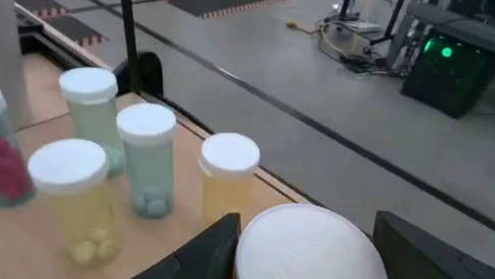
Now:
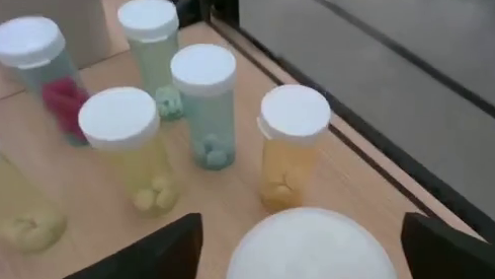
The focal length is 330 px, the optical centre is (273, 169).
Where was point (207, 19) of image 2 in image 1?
[136, 90]
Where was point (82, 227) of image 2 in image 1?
out of view
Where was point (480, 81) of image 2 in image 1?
[375, 143]
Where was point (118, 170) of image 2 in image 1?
[64, 218]
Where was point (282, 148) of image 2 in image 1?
[221, 184]
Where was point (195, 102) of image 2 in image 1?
[139, 153]
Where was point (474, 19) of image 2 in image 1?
[362, 94]
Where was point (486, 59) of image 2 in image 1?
[377, 125]
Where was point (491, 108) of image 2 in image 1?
[388, 165]
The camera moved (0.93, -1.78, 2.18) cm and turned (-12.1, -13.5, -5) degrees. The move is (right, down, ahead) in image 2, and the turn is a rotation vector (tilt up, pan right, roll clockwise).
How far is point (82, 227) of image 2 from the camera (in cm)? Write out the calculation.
In image 1: out of view, so can't triangulate
Depth ≈ 15.6 cm
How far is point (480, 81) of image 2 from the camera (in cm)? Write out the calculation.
In image 1: (375, 143)
Lens distortion: small
Corrected for the turn = (375, 143) rotated by (12.1, 13.5, 5) degrees = (481, 77)
Parallax in y = 77 - 81 = -4 px, too small to triangulate
Depth ≈ 164.4 cm
